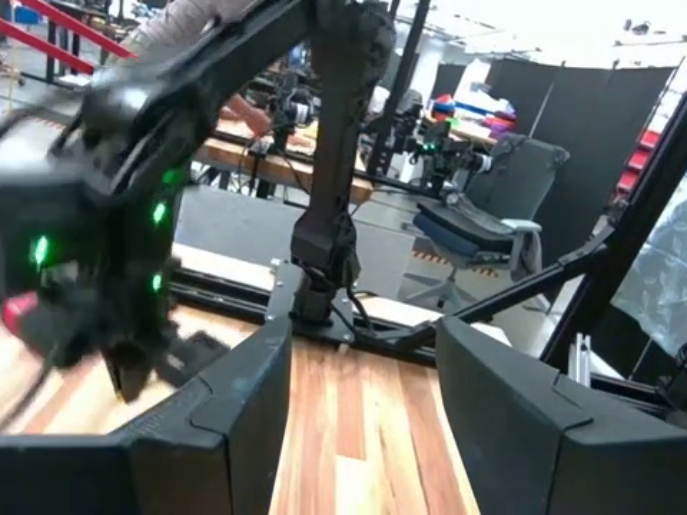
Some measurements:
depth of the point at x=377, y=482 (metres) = 0.5
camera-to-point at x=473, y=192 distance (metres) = 3.0
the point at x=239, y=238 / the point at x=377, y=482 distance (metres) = 1.2
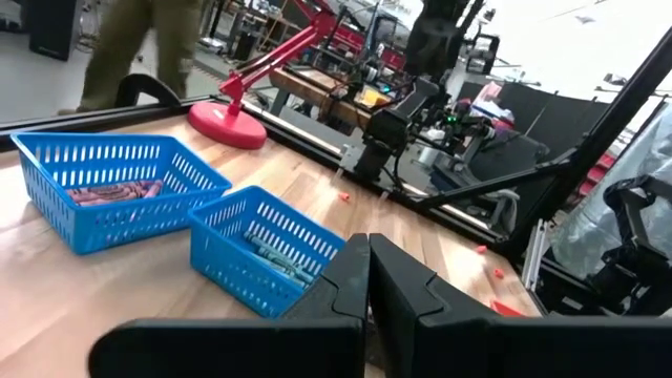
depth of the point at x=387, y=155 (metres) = 0.7
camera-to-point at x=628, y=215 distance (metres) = 0.7
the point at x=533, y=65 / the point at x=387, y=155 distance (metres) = 4.8
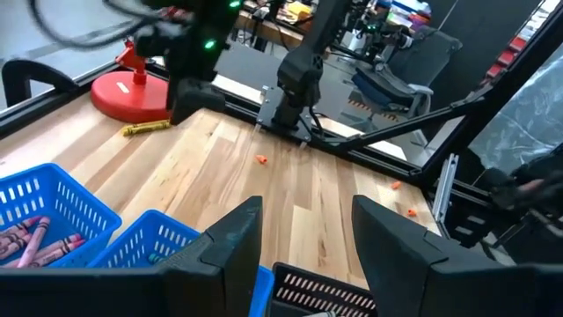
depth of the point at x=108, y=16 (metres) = 3.0
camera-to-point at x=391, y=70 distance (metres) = 2.8
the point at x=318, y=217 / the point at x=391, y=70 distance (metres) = 2.7
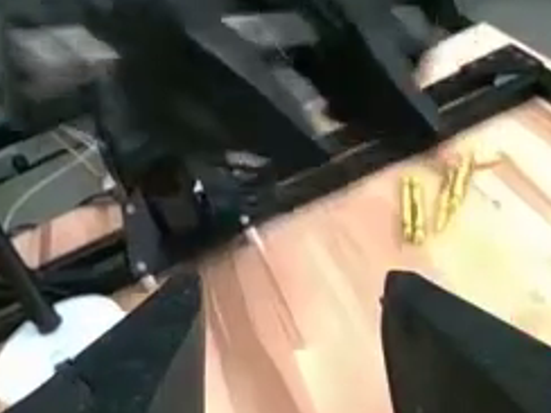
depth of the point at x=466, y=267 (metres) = 0.6
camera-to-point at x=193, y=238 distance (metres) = 0.7
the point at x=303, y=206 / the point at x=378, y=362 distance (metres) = 0.2
